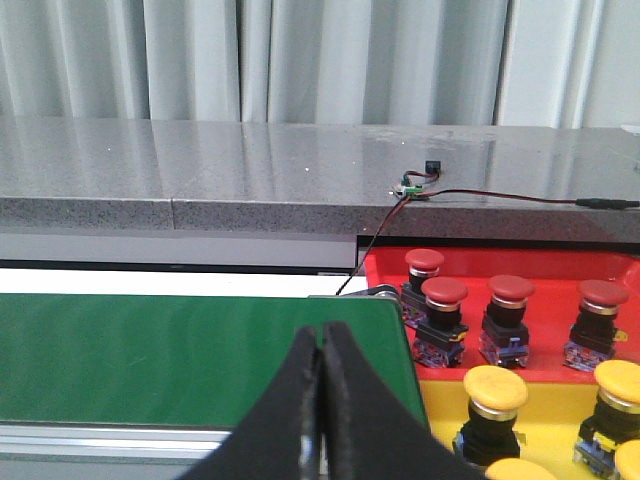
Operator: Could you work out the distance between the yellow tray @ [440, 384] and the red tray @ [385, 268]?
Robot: 24.2 cm
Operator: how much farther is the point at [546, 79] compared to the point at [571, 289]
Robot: 52.6 cm
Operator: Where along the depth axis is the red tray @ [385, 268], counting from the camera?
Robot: 60.7 cm
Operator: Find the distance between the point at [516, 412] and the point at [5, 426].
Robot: 29.4 cm
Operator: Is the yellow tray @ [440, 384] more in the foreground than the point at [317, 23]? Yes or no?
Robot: yes
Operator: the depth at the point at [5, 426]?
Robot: 27.9 cm
